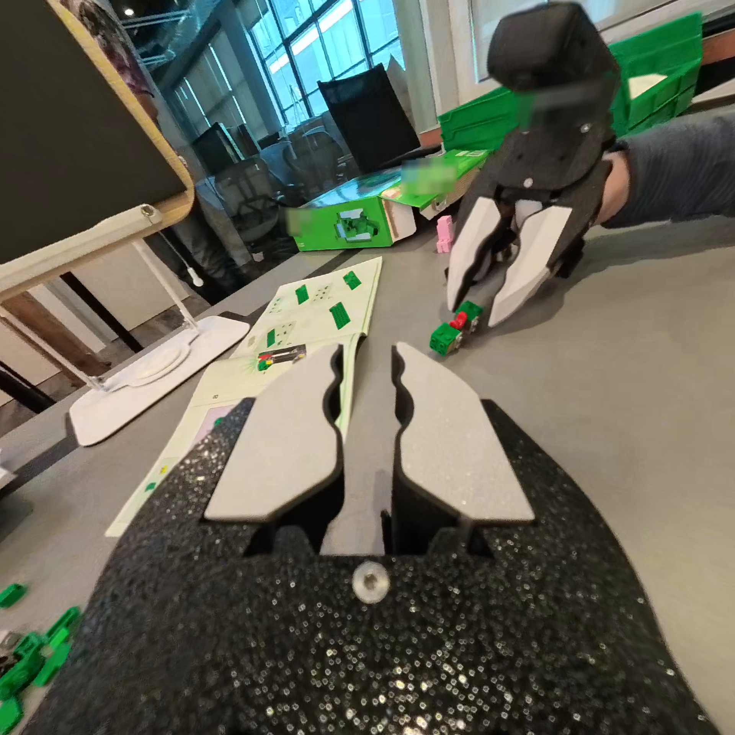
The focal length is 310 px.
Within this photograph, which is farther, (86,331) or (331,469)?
(86,331)

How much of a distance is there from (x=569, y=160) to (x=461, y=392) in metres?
0.215

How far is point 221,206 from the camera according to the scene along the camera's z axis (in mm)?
3266

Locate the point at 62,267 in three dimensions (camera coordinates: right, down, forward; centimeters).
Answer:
(-31.6, -10.3, 31.9)

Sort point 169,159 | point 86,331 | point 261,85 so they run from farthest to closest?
point 261,85
point 86,331
point 169,159

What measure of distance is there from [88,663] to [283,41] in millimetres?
6764

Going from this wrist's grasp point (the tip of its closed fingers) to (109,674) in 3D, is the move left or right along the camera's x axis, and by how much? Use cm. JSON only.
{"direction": "left", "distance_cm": 3.4}

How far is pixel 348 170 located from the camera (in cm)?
324.5

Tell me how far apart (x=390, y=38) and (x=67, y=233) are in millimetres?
5169

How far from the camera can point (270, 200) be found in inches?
121.91

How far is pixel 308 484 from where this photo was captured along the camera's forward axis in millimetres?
69

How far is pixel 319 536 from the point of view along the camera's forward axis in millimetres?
160

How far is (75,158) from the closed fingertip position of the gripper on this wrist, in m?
0.407

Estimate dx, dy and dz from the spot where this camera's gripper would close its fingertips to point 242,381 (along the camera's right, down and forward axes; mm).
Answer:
(-122, 22, 157)

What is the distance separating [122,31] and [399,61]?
3890 mm

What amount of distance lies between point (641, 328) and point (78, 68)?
576 mm

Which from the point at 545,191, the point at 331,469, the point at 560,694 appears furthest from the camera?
the point at 545,191

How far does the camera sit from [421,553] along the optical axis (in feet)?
0.486

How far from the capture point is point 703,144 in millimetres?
209

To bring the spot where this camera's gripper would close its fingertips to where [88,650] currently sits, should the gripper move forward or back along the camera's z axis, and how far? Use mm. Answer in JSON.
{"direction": "back", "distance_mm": 99}

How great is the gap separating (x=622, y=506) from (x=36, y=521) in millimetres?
417

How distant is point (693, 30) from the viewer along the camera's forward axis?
41.7cm

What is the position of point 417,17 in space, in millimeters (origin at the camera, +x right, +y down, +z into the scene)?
(525, -3646, 3215)

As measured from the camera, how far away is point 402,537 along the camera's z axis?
6.11 inches

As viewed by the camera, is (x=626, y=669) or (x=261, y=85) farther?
(x=261, y=85)

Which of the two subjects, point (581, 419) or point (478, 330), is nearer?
point (581, 419)

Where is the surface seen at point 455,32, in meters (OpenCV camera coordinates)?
(0.947, -3.592, 3.309)
